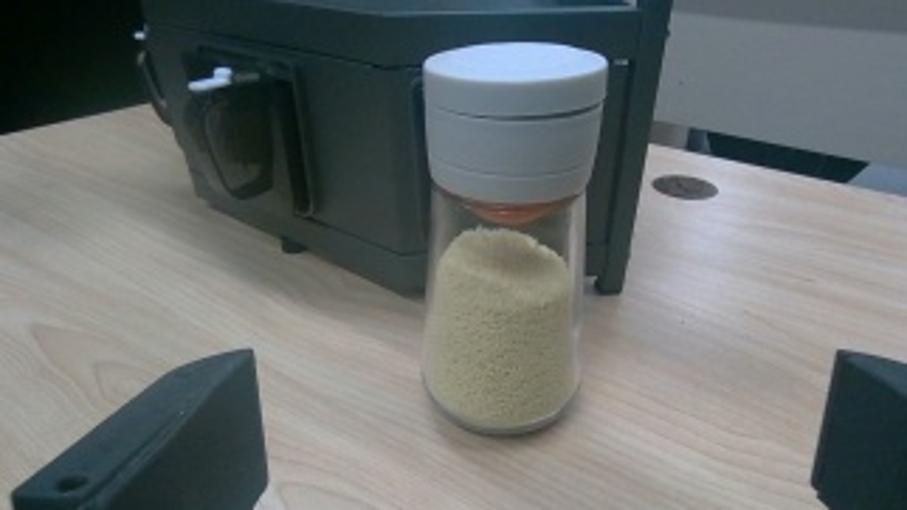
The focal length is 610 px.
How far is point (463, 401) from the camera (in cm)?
25.6
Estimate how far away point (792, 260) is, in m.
0.41
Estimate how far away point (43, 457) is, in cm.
25.1
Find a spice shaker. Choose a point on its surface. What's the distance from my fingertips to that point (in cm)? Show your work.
Where the fingertips would meet: at (530, 379), depth ≈ 11.2 cm
Spice shaker: at (516, 94), depth ≈ 18.3 cm
Ahead = object depth - fingertip depth = 18.3 - 11.2 = 7.1 cm
Right of the fingertips ≈ 0.2 cm
Down from the fingertips ≈ -8.0 cm
Distance = sqrt(ahead^2 + right^2 + down^2) = sqrt(7.1^2 + 0.2^2 + (-8.0)^2) = 10.7 cm
